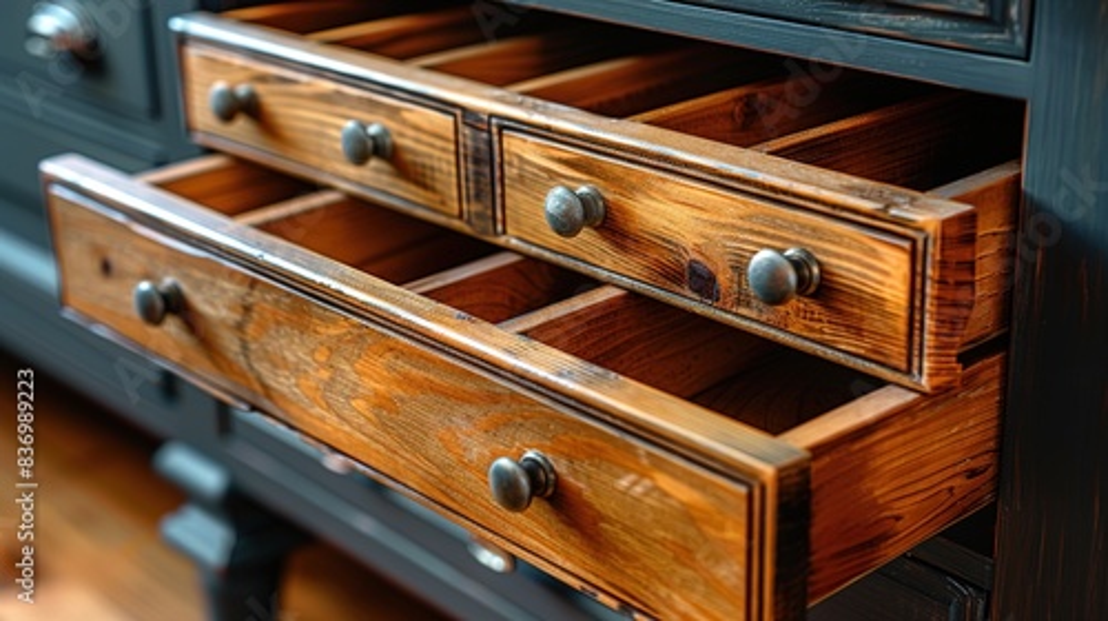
1. How far from the camera would you say the surface at (459, 351) is?
~1.72 m
2. From the camera, how far is the wooden drawer at (741, 233)?
~1.72 m
3. Looking at this photo, what's the depth of the surface at (958, 23)?
~1.66 m
4. In this picture, how far from the camera is the surface at (1089, 262)?
~1.66 m
